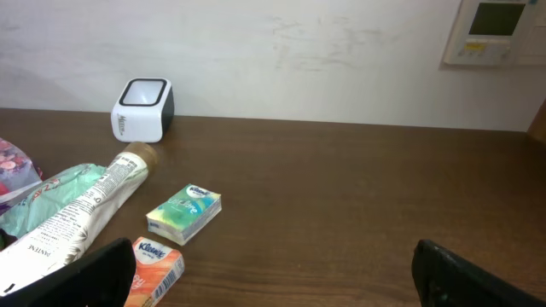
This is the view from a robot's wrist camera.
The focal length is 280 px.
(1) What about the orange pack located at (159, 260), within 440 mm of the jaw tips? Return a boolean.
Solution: True
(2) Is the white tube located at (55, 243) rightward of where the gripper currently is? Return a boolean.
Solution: False
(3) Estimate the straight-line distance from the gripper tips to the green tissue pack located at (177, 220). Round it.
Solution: 24 cm.
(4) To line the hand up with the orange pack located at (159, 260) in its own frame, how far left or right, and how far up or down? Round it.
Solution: 11 cm left, 13 cm down.
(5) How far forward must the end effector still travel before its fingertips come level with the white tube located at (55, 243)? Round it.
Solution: 13 cm.
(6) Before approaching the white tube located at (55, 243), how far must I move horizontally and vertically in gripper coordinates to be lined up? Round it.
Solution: 21 cm left, 12 cm down.
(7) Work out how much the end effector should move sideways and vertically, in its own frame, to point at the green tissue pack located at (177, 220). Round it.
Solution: 10 cm left, 12 cm down.
